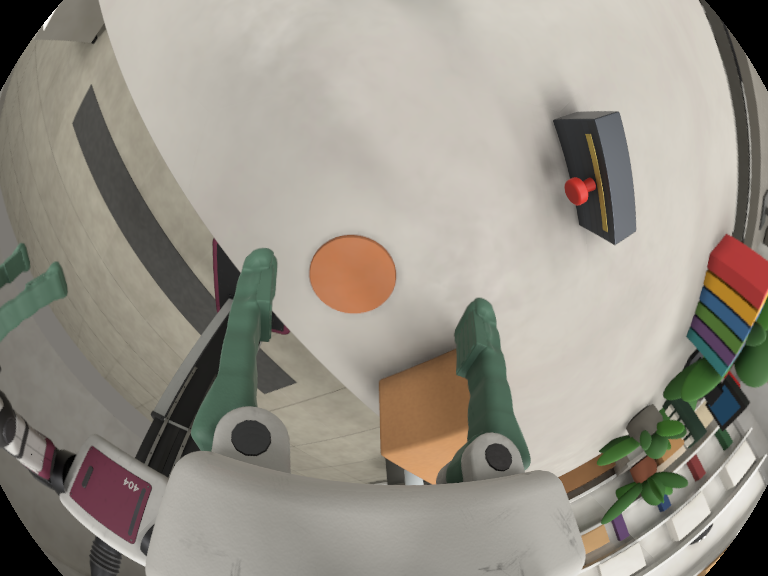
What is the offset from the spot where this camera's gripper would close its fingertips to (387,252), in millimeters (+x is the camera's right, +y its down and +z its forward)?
(9, -42, 142)

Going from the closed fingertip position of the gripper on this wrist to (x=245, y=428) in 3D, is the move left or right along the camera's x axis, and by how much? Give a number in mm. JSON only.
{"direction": "left", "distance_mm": 25}

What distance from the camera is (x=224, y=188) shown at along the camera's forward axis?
0.765 feet

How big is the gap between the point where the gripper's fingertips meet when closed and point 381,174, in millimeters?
155

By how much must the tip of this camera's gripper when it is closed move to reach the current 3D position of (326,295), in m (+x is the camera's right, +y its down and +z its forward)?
(-0.062, 0.004, 0.164)

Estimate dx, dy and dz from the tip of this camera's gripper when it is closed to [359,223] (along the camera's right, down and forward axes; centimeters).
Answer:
(-2.0, -7.1, 12.8)

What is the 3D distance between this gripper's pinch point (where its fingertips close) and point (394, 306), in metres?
0.18

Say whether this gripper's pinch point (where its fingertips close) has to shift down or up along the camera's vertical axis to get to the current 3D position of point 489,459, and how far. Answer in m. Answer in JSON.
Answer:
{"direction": "down", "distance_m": 0.042}

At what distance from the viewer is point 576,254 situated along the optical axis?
0.29m

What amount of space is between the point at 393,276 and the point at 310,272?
0.09 metres

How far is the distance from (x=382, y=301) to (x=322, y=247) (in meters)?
0.09

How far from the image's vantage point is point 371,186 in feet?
0.80

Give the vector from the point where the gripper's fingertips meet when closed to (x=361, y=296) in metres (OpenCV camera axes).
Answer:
(-0.020, 0.006, 0.165)

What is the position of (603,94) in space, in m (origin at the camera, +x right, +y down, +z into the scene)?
(0.274, -0.241, 0.174)

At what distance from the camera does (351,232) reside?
0.879 ft

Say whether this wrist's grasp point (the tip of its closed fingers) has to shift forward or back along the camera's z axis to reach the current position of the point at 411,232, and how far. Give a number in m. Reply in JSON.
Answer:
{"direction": "forward", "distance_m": 0.135}

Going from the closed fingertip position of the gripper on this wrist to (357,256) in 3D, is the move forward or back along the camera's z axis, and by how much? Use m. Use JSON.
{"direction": "forward", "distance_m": 0.140}

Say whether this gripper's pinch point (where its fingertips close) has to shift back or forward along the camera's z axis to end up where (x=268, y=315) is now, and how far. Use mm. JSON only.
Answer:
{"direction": "back", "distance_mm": 42}

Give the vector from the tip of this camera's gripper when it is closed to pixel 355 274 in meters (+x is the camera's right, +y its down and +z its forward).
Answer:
(-0.026, -0.019, 0.151)

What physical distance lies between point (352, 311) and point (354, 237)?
3.68 inches
